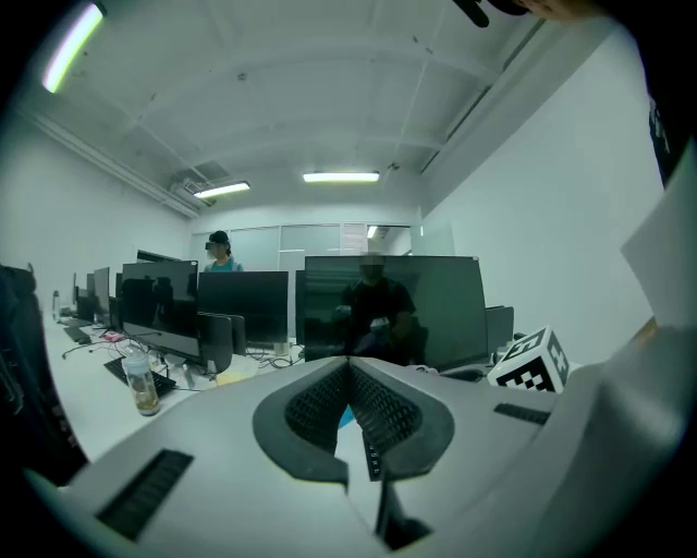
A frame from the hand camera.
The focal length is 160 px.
How much farther from the viewer is point (240, 218) than point (480, 335), in feet? Tell me briefly.
9.3ft more distance.

Point (344, 215) closer than 20ft to the lens?
Yes

Let me know the depth of point (244, 173). (in feet) Tell me briefly.
Looks like 10.2ft.

What depth does the camera see point (302, 193) at, in feet? Answer in a sentence.
It's about 11.0ft away.

Distance of point (277, 168) from the lens, in feet? Answer in a sentence.
It's about 10.3ft away.

In this picture, how far from the camera is point (332, 226), in feet? Tell me briefly.
11.1ft, roughly.

how far is point (240, 218) from point (277, 168) in real life
(in feet) Tell me briefly.
4.7ft

